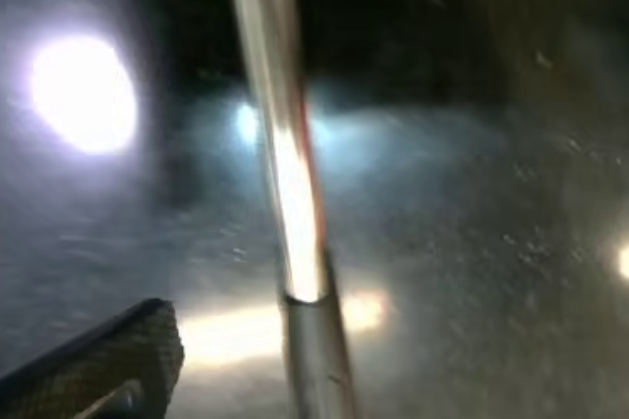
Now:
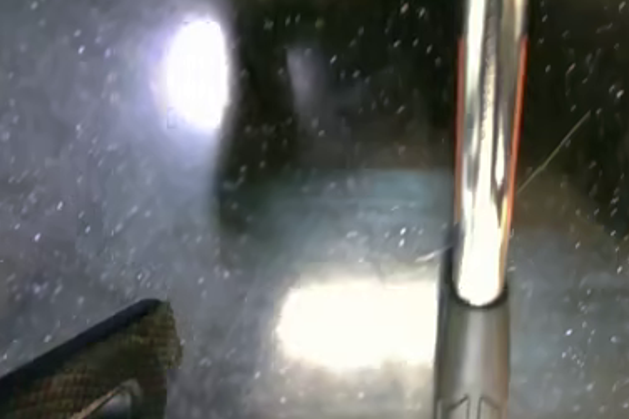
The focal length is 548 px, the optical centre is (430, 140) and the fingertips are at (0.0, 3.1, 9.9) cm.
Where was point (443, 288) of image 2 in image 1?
[280, 293]
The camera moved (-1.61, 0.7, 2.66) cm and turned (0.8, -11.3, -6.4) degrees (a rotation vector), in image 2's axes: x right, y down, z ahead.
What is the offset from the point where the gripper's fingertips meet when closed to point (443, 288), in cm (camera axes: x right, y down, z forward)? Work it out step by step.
In image 1: (280, 293)
Lens distortion: small
With the camera's turn undone = (280, 293) rotated by (-0.8, 11.3, 6.4) degrees = (375, 284)
Parallax in x = 375 − 443 = -68 px
Pixels from centre = 375 − 430 = -55 px
Depth = (focal length × move right − pixels from centre × move ahead) / parallax = (548 × (-1.61) − (-55) × 2.66) / (-68) = (-882.28 − (-146.3)) / (-68) = -735.98 / (-68) = 10.8 cm
Right of the camera = (x − centre x) × depth / focal length = (443 − 430) × 10.8 / 548 = 0.3 cm
Down from the camera = (y − centre y) × depth / focal length = (288 − 140) × 10.8 / 548 = 2.9 cm
From the fingertips = (right, down, depth) − fingertips = (0.3, 2.9, 10.8) − (0.0, 3.1, 9.9) = (0.3, -0.2, 0.9) cm
Between the fingers? maybe
